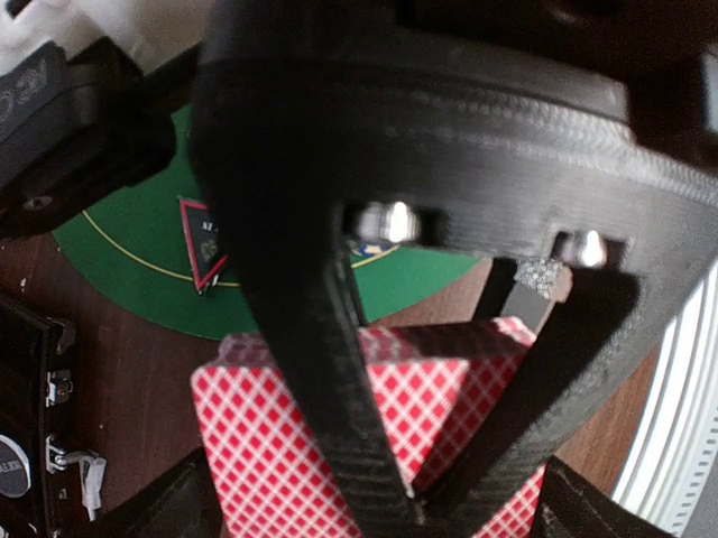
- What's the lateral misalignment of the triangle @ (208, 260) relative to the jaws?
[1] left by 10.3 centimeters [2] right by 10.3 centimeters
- [1] left by 10.3 centimeters
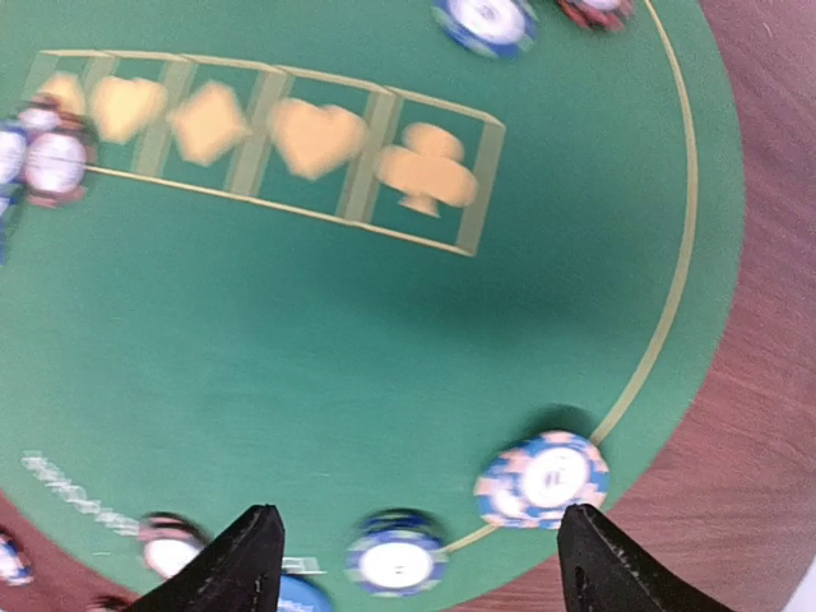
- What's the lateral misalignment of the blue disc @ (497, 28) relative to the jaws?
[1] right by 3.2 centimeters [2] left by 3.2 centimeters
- [1] right by 3.2 centimeters
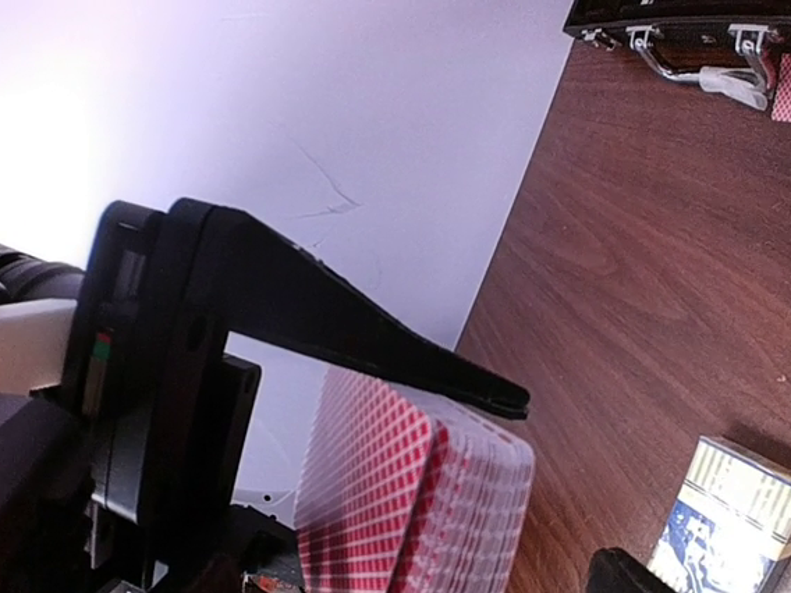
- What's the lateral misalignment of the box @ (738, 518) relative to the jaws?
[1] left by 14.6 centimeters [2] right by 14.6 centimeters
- [2] right by 14.6 centimeters
